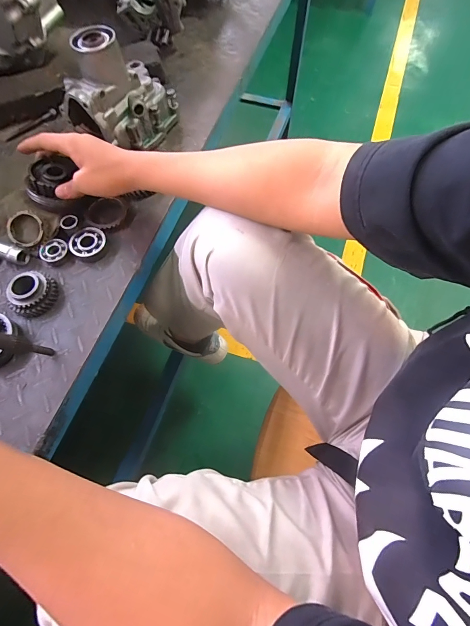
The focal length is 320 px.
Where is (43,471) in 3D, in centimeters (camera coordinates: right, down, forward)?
(-12.9, 10.7, 20.9)

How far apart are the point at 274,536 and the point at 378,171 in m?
0.35

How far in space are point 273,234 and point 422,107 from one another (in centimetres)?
201.0

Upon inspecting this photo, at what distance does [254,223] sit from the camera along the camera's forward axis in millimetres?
387

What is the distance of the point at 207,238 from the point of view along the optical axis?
0.40m

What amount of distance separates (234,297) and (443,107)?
2168mm

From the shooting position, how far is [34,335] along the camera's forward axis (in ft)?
1.37

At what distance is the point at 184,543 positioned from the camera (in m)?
0.22

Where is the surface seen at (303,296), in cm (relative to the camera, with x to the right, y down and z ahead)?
(8.4, -1.9, 39.5)

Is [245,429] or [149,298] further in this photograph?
[245,429]

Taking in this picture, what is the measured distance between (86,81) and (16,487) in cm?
55.0

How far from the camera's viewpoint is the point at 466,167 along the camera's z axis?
0.24 m

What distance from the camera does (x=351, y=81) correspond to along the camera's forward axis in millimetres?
1784

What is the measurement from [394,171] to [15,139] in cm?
64.4

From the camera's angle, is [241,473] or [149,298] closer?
[149,298]

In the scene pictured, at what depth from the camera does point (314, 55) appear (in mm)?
1821

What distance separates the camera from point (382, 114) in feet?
5.60

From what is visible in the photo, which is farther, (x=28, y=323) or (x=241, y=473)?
(x=241, y=473)

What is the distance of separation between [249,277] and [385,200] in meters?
0.17

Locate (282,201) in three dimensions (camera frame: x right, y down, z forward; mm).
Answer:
(51, -118, 355)

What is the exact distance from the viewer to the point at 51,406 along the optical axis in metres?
0.37

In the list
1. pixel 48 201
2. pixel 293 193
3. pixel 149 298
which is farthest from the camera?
pixel 149 298

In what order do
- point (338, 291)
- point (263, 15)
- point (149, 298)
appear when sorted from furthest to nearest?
point (263, 15)
point (149, 298)
point (338, 291)
